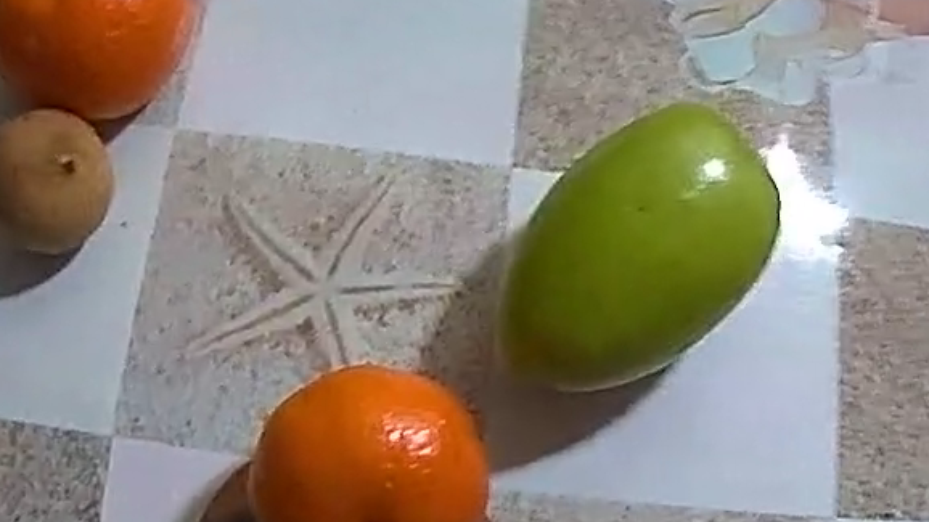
> From the camera's view, the space between the green fruit seen at (654, 235) and the brown fruit seen at (47, 177) lies on which side of the brown fruit seen at (47, 177), left or right?
right
> If the brown fruit seen at (47, 177) were moved slightly leftward in the frame, would it get farther from the green fruit seen at (654, 235) in the image?
yes
